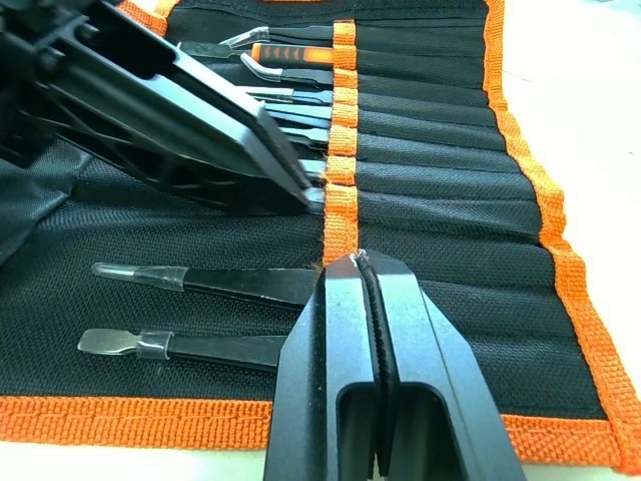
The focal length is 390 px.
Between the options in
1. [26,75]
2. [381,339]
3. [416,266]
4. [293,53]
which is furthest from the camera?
[293,53]

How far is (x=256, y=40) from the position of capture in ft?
0.614

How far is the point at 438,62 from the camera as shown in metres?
0.188

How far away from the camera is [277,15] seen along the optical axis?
0.200m

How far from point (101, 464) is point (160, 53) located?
103mm

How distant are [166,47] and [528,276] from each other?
122mm

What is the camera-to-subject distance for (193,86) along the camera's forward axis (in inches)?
4.40

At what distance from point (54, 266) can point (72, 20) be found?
0.213 feet

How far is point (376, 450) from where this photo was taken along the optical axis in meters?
0.062

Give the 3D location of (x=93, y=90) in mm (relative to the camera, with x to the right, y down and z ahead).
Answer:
(-54, -35, 92)

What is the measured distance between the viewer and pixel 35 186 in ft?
0.392

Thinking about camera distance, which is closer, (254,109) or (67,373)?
(67,373)

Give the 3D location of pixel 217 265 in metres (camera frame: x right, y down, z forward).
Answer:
(-0.030, 0.008, 0.114)

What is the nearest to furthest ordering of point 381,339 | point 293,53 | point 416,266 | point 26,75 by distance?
point 381,339
point 26,75
point 416,266
point 293,53

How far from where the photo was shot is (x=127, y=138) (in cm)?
10.1

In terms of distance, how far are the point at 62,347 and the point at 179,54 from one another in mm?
85

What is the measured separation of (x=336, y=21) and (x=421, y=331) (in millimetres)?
183

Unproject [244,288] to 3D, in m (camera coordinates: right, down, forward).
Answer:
(-0.021, 0.014, 0.108)

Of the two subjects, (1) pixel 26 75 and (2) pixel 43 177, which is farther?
(2) pixel 43 177

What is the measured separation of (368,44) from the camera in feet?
0.625

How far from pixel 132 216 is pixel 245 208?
3.6 cm

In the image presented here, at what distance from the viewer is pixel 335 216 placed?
0.123 metres
